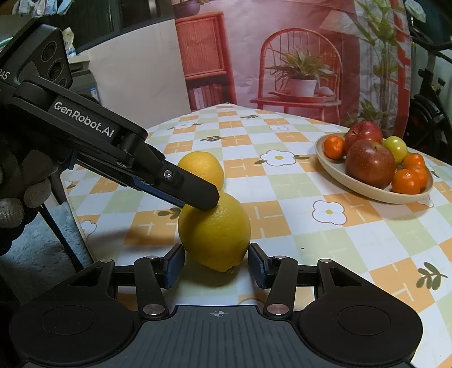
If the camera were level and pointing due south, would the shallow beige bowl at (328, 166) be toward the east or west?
West.
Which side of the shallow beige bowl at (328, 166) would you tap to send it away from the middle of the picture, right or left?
Left.
